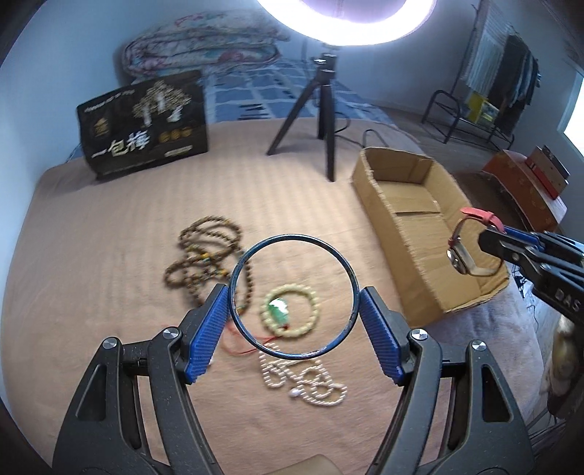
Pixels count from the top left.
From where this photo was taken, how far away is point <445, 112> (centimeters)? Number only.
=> 164.8
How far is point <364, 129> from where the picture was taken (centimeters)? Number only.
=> 49.7
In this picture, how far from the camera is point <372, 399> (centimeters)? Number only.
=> 16.5
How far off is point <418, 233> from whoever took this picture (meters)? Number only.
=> 0.301
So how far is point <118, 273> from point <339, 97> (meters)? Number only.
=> 0.812
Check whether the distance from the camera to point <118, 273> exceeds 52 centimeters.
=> no
